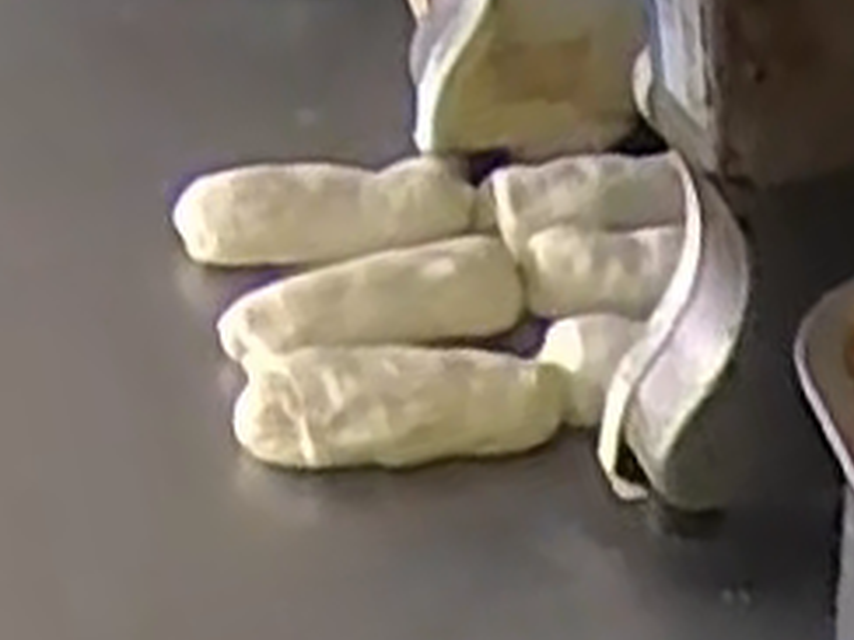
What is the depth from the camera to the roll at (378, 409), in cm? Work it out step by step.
Edge pixels: (232, 411), (564, 402)
Physical size parallel to the image plane: about 11.7 cm
Size in pixels = sqrt((564 - 232)^2 + (411 - 402)^2) = 332 px
Focal length: about 2180 px
Distance = focal length * physical size / size in pixels = 2180 * 11.7 / 332 = 76.8 cm
